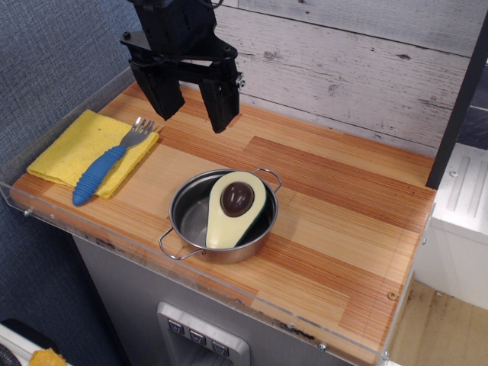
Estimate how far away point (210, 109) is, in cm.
33.3
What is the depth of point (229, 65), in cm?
30.7
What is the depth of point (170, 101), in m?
0.377
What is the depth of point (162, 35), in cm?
30.8
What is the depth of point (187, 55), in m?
0.311
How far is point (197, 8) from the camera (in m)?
0.314
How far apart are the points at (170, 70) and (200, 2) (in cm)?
5.3
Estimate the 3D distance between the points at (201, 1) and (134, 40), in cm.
6.1
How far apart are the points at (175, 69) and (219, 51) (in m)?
0.045
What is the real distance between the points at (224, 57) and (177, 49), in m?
0.035
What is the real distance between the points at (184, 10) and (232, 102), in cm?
7.7
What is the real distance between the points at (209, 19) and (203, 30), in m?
0.010
